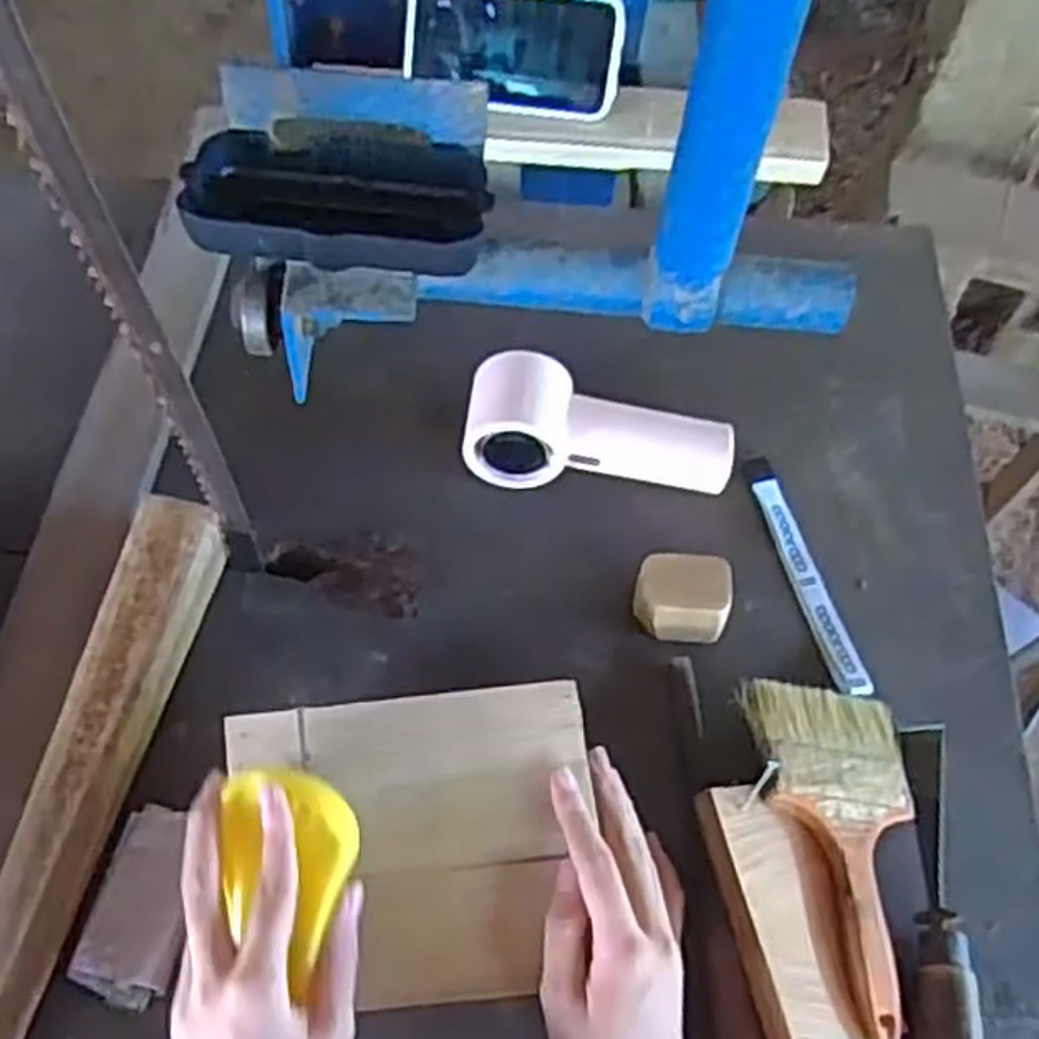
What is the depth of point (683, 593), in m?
0.581
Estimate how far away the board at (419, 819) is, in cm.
49.5
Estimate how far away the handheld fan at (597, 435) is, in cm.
63.9
